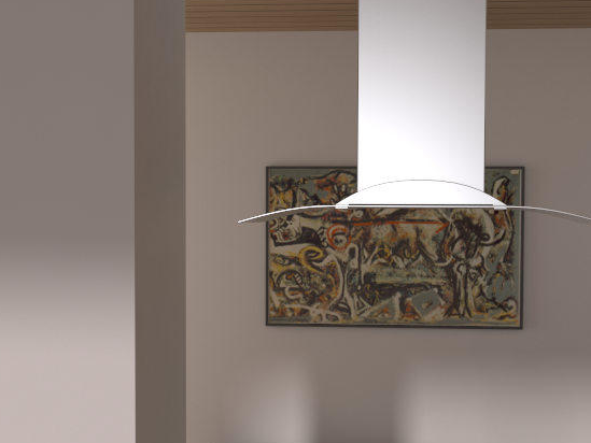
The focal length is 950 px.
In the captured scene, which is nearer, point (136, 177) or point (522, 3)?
point (136, 177)

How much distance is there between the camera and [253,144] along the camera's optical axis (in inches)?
189

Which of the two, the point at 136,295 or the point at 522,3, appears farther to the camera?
the point at 522,3

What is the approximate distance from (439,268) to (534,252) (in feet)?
1.54

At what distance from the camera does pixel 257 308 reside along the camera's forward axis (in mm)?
4816

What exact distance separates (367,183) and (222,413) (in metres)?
3.19

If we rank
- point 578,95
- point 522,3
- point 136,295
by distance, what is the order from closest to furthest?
point 136,295, point 522,3, point 578,95

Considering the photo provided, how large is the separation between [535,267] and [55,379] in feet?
10.5

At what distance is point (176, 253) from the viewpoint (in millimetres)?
2171

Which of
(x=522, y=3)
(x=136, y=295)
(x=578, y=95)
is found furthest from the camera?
(x=578, y=95)

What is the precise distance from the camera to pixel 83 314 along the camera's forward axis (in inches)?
74.0

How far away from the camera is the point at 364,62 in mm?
1878

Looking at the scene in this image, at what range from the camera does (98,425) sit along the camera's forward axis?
1876 millimetres

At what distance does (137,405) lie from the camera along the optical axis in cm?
188

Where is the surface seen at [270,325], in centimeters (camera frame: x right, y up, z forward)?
(-12, -52, 479)

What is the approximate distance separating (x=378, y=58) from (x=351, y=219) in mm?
2879

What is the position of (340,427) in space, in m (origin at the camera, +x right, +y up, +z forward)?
(0.23, -1.04, 4.76)

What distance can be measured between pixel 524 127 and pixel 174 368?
2.94 m

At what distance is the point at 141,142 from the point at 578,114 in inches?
126

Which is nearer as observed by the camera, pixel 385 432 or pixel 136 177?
pixel 136 177

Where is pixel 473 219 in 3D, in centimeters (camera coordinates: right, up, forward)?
(87, 1, 466)

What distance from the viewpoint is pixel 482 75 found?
1.85 m

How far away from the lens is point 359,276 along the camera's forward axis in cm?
473
